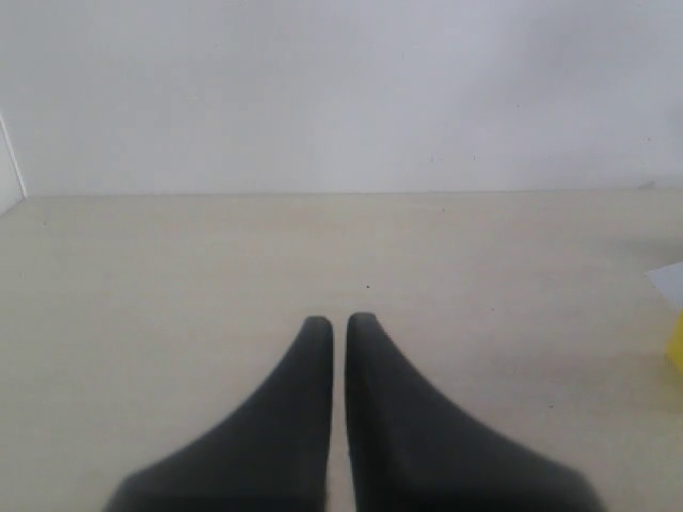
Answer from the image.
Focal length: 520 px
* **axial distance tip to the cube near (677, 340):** 26 cm.
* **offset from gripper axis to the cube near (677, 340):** 26 cm to the right, then 15 cm down.
